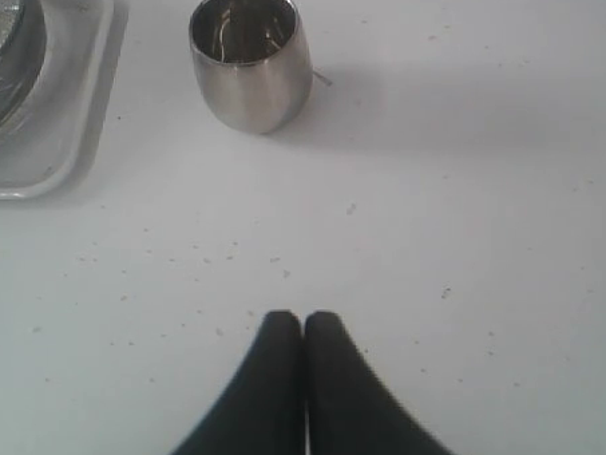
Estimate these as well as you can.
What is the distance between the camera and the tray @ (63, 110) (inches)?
18.2
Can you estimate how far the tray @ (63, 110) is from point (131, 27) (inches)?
3.6
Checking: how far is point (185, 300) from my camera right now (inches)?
15.3
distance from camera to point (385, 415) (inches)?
3.3
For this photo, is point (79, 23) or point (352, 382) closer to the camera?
point (352, 382)
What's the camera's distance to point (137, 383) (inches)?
14.5
